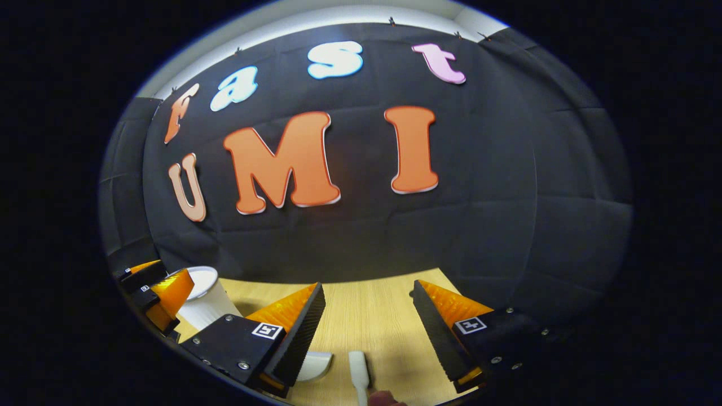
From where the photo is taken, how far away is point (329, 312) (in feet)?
1.523

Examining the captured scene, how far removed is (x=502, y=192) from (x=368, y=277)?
22.16 inches

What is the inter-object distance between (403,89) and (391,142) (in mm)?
172

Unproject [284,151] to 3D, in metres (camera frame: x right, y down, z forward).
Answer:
(-0.198, -0.161, 0.406)

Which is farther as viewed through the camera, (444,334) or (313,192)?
(313,192)

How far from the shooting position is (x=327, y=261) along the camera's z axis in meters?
0.557

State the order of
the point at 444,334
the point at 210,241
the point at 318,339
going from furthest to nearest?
the point at 210,241, the point at 318,339, the point at 444,334

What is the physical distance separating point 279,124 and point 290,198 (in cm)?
22.6

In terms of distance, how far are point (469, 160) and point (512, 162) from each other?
190 millimetres

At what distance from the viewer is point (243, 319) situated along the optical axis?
7.1cm

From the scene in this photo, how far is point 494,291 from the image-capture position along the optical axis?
1.863ft

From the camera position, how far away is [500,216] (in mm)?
470

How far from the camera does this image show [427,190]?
0.474m

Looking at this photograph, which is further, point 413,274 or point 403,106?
point 413,274

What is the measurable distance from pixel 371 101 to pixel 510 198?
54.4 centimetres

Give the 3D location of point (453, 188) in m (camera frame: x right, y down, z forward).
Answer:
(0.265, -0.064, 0.474)

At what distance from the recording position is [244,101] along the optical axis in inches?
13.24

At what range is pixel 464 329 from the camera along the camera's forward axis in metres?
0.064

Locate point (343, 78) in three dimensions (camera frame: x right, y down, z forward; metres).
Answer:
(-0.046, -0.363, 0.338)

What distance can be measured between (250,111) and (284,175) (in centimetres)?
23.3

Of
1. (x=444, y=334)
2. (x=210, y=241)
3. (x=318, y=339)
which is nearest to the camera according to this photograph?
(x=444, y=334)

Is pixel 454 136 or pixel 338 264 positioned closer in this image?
pixel 454 136

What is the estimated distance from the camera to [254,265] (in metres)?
0.557
